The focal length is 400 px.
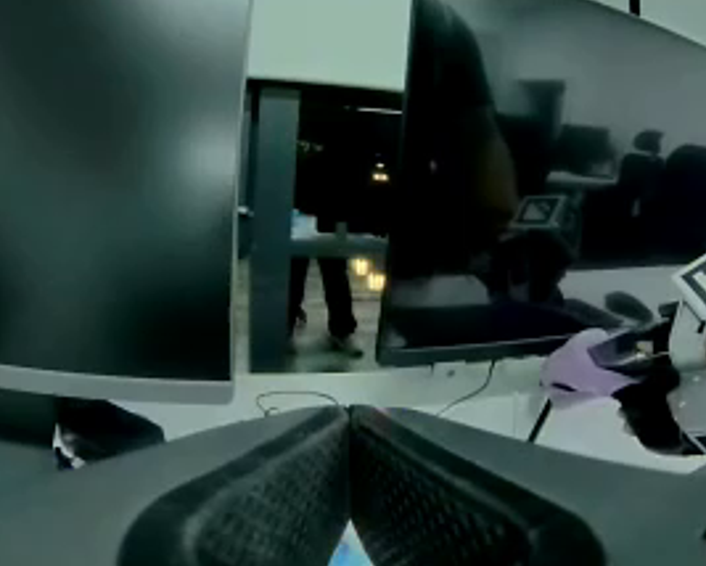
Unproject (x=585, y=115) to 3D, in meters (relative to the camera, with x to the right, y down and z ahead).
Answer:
(0.231, -0.158, 0.336)

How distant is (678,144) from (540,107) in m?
0.21

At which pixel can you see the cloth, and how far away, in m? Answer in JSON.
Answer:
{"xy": [585, 366], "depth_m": 0.351}

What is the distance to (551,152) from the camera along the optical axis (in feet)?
1.13

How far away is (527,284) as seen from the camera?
0.39 m

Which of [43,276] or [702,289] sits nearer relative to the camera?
[43,276]

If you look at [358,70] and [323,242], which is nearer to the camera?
[358,70]

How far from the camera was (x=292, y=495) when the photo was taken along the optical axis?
89 mm

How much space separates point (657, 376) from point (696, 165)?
289mm

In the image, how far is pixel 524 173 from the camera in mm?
346

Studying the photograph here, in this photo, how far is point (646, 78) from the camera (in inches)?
13.16

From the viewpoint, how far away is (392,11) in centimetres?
64.7

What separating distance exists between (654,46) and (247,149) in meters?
0.69

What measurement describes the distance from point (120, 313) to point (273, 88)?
596 millimetres

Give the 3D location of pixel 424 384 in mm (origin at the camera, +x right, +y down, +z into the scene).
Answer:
(98, 143, 555)

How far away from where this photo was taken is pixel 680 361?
26.4cm

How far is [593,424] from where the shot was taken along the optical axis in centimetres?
46.8

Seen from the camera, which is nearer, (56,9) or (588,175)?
(56,9)
